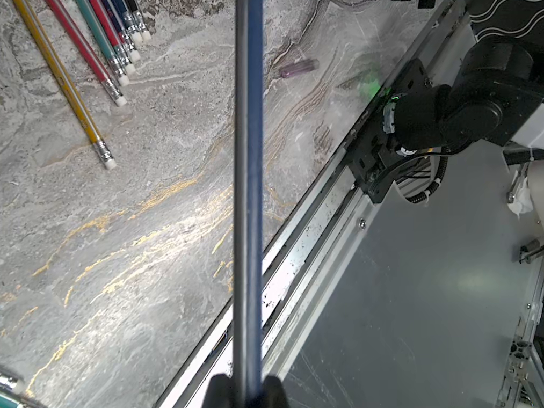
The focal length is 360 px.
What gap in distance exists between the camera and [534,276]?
731mm

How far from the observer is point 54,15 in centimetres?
21.8

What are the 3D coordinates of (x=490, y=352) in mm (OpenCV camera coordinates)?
(341, 219, 594)

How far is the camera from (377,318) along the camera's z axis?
0.412m

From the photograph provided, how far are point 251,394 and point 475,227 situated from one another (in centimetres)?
58.9

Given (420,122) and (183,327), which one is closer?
(183,327)

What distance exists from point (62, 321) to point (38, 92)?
0.133 meters

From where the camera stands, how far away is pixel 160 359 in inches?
10.11

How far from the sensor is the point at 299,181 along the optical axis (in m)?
0.349

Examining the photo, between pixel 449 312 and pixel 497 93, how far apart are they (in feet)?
0.992

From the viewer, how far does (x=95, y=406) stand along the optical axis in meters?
0.228

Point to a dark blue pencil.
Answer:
(248, 141)

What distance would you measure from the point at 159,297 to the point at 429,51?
478 mm

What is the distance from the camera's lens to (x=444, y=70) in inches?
21.33

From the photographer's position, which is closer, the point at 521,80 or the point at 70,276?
the point at 70,276

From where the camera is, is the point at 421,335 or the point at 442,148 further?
the point at 421,335

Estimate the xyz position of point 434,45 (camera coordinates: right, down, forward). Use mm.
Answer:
(230, -212, 525)

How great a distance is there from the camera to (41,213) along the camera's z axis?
21.1cm
